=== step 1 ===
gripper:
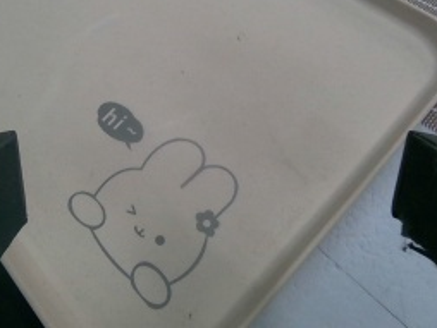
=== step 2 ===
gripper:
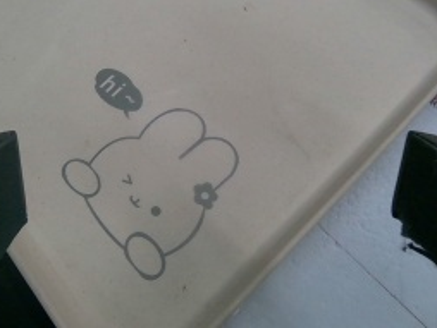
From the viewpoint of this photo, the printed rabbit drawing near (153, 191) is 0.174 metres away.
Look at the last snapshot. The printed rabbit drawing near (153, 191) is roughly 0.070 metres across.
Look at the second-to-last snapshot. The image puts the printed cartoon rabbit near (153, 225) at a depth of 0.179 metres.
